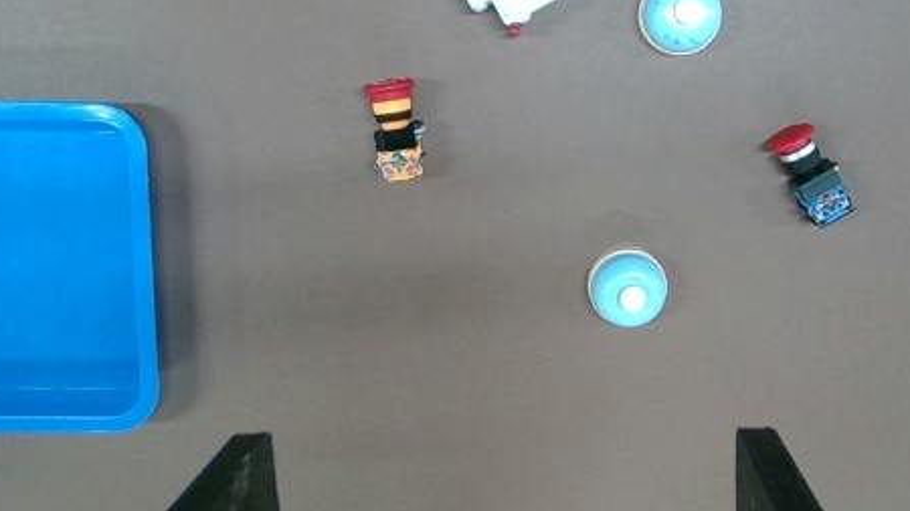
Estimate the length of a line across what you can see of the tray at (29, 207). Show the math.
Physical span ≈ 26.2 cm
Opposite edges: (32, 104), (32, 431)
Apparent span = 431 - 104 = 327 px
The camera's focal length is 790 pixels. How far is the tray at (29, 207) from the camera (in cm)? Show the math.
Depth = focal length × physical span / apparent span = 790 × 26.2 / 327 = 63.3 cm
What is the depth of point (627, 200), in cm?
63.6
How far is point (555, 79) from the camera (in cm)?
62.3
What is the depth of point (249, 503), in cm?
13.7
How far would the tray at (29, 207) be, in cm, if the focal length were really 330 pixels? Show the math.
Depth = focal length × physical span / apparent span = 330 × 26.2 / 327 = 26.4 cm
